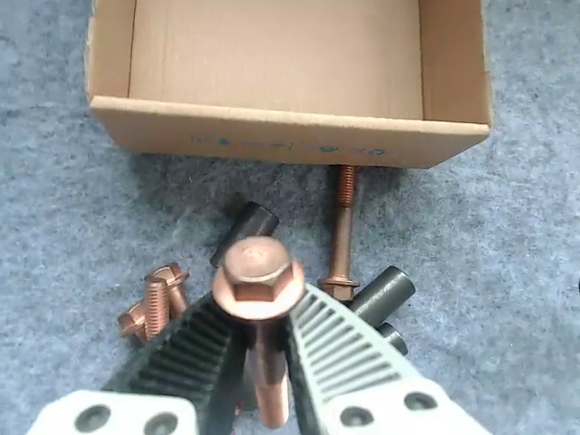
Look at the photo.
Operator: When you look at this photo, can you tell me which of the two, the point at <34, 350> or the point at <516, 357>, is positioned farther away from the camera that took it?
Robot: point at <516, 357>
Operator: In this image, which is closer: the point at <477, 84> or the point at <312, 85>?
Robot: point at <477, 84>
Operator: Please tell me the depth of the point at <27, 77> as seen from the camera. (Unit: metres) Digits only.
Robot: 0.190
